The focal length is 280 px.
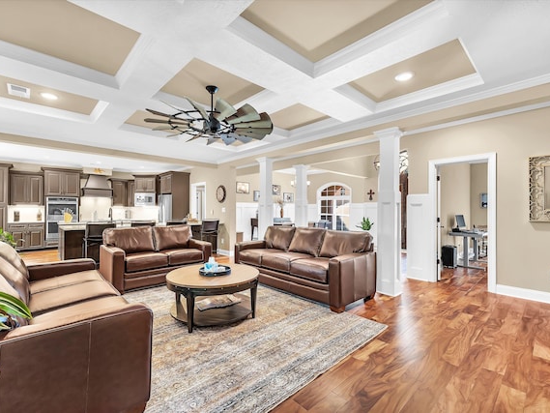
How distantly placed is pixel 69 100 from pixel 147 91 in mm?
1412

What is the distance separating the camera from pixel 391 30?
2225 mm

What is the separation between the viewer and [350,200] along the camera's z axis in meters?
9.91

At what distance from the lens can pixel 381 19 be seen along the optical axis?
85.6 inches

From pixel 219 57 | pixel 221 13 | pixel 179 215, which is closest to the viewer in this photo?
pixel 221 13

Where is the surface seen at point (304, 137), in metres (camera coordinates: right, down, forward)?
(0.53, -1.24, 5.11)

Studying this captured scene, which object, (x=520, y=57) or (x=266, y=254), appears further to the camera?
(x=266, y=254)

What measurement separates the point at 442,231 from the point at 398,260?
2.58m

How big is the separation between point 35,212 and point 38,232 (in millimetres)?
708

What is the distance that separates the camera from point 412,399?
183 cm

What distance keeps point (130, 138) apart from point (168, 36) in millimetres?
3515

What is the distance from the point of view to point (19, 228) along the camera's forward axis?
746cm

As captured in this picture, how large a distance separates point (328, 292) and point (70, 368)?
2.58m

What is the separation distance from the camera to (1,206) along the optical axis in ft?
23.7

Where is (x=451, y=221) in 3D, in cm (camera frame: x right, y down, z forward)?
(389, 32, 631)

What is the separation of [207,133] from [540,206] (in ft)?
14.1

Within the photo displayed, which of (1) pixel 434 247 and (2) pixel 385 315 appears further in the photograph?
(1) pixel 434 247

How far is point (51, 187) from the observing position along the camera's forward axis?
26.1 ft

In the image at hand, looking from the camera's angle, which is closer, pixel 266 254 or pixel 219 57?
pixel 219 57

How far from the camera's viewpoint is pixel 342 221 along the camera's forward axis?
10463mm

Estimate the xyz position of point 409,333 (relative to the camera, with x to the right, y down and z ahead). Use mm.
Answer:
(1306, 1235, 2779)

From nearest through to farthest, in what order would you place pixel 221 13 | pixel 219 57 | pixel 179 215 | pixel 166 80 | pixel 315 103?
pixel 221 13 → pixel 219 57 → pixel 166 80 → pixel 315 103 → pixel 179 215

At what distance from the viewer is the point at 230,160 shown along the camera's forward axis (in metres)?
6.94
